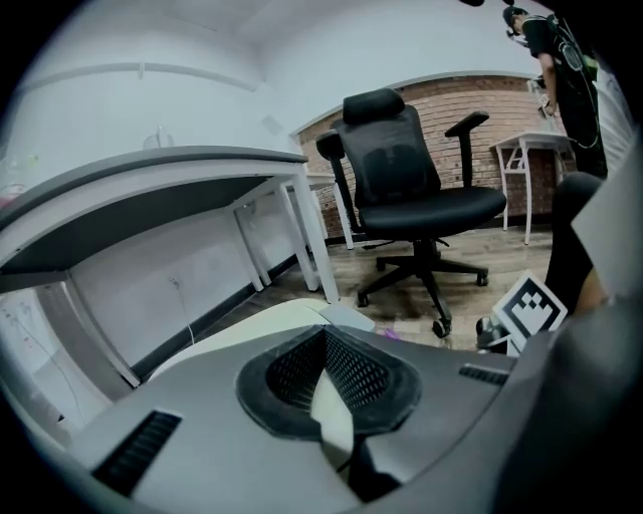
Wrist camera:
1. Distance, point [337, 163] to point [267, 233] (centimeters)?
approx. 102.8 cm
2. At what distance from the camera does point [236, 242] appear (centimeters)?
approx. 108.7 cm
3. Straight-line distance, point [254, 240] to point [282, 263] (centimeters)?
approx. 38.2 cm
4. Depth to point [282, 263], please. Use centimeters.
approx. 149.3 cm
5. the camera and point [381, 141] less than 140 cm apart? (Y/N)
Y
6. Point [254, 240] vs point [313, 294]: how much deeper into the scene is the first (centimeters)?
approx. 27.3 cm
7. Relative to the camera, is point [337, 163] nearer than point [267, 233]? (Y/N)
Y
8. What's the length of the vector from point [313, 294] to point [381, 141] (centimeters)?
approx. 99.7 cm
